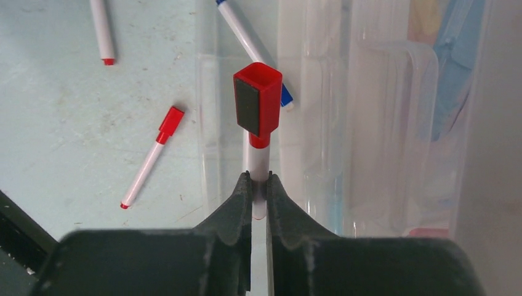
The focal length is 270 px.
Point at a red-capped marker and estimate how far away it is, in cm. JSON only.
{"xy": [175, 115], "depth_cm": 23.3}
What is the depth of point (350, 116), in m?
0.135
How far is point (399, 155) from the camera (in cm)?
12.6
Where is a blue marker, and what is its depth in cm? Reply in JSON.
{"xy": [247, 44], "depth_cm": 23.8}
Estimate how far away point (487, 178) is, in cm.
7.0
